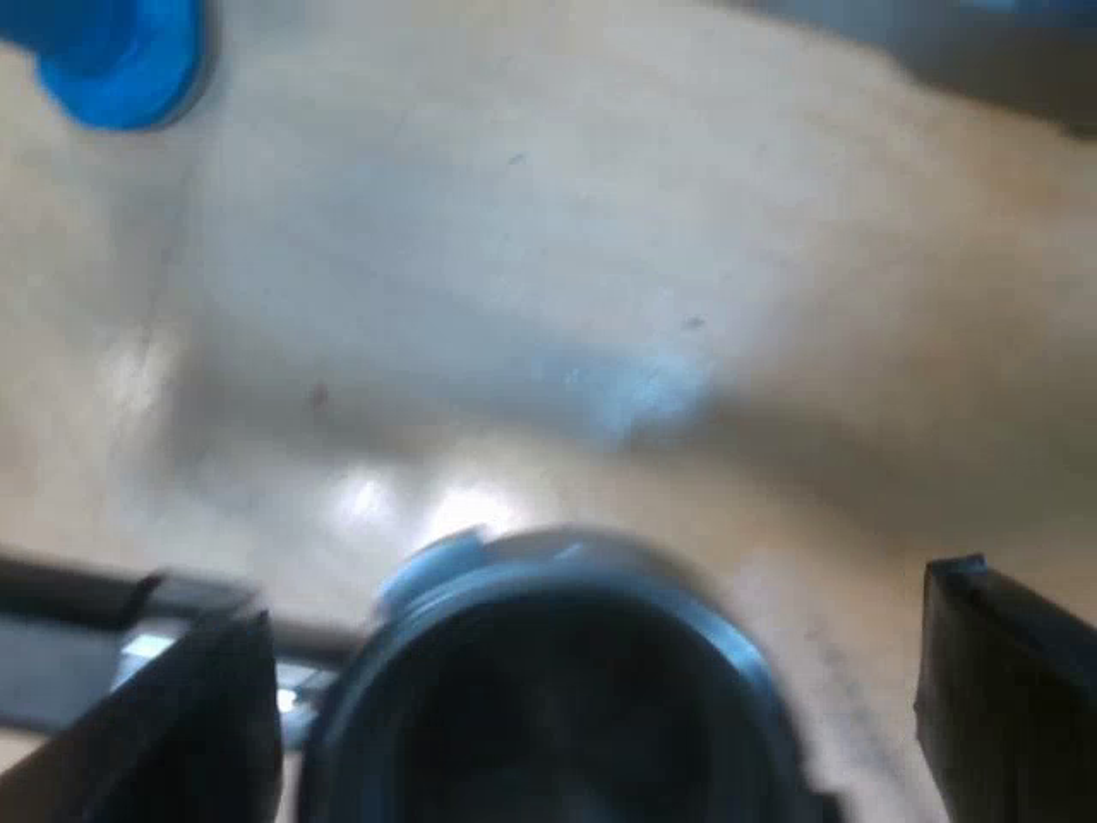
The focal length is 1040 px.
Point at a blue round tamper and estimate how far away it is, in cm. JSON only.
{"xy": [117, 59], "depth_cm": 26.4}
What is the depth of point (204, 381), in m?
0.289
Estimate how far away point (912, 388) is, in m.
0.247
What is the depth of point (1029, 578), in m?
0.245
